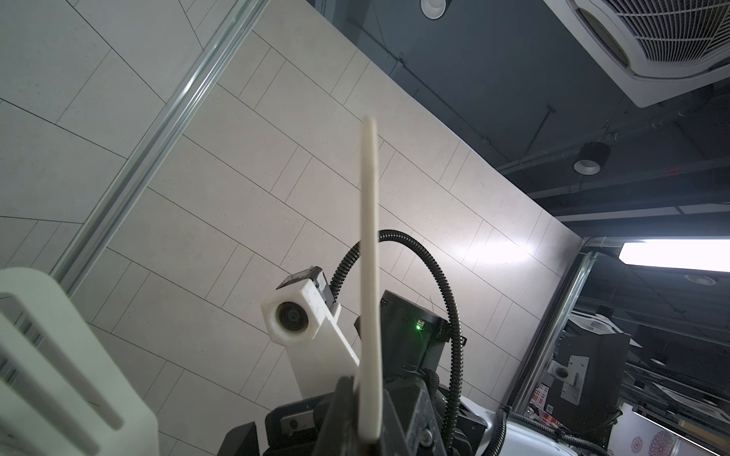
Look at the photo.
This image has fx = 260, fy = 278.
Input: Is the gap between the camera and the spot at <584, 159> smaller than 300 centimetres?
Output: yes
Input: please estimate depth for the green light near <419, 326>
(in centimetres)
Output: 22.3 centimetres
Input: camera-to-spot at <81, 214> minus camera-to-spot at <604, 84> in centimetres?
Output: -178.1 centimetres
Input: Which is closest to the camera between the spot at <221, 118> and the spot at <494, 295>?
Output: the spot at <221, 118>
